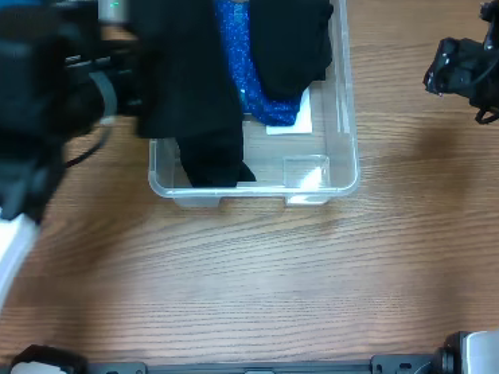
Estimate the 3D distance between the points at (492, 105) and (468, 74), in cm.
4.6
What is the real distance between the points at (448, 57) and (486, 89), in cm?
6.5
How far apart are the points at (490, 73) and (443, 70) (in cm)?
6.7
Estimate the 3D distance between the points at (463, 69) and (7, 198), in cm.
52.3
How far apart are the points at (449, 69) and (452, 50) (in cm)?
2.3
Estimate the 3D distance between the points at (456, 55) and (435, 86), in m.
0.04
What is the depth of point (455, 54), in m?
0.71
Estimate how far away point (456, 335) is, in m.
0.70
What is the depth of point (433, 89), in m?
0.73
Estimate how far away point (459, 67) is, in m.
0.71
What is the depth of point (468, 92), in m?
0.71
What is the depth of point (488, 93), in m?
0.69
